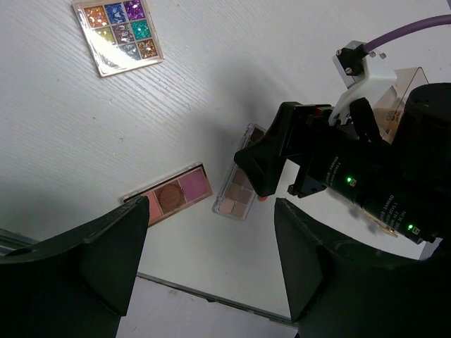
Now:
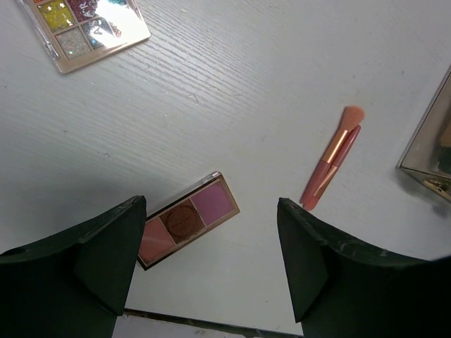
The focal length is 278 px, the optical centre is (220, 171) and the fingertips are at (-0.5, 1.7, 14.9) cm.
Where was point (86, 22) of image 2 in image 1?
[123, 44]
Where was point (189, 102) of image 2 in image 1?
[184, 109]
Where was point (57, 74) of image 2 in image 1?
[96, 77]
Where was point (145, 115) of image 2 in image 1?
[152, 114]
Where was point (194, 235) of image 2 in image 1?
[178, 208]
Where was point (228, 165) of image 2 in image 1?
[207, 158]
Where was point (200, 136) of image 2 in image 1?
[189, 135]
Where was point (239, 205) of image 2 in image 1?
[213, 189]
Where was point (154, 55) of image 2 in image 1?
[164, 73]
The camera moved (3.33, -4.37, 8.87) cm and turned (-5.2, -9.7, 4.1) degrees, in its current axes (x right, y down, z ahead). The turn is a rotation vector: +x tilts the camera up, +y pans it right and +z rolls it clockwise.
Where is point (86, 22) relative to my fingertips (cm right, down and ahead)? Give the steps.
Same point in image 1: (123, 44)
Lens distortion: small
Corrected for the turn = (123, 44) rotated by (5.2, 9.7, -4.1) degrees = (161, 25)
Parallax in x = 161 - 86 = 75 px
Pixels from centre = 161 - 220 = -59 px
Depth = (focal length · move right - pixels from centre · move ahead) / parallax = (278 · 3.33 - (-59) · 8.87) / 75 = (925.74 - (-523.33)) / 75 = 1449.07 / 75 = 19.3 cm
Right of the camera ≈ -9.4 cm
Down from the camera ≈ -10.6 cm
Offset = (right, down, depth) - fingertips = (-9.4, -10.6, 19.3) - (-0.5, 1.7, 14.9) = (-8.9, -12.3, 4.4) cm
Between the fingers? no
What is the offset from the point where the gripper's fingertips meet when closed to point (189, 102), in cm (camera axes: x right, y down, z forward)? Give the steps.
Same point in image 1: (184, 109)
Lens distortion: small
Corrected for the turn = (184, 109) rotated by (5.2, 9.7, -4.1) degrees = (226, 84)
Parallax in x = 226 - 189 = 37 px
Pixels from centre = 226 - 220 = 6 px
Depth = (focal length · move right - pixels from centre · move ahead) / parallax = (278 · 3.33 - 6 · 8.87) / 37 = (925.74 - 53.22) / 37 = 872.52 / 37 = 23.6 cm
Right of the camera = (x - centre x) · depth / focal length = (189 - 220) · 23.6 / 278 = -2.6 cm
Down from the camera = (y - centre y) · depth / focal length = (102 - 171) · 23.6 / 278 = -5.9 cm
Offset = (right, down, depth) - fingertips = (-2.6, -5.9, 23.6) - (-0.5, 1.7, 14.9) = (-2.1, -7.6, 8.7) cm
Between the fingers? no
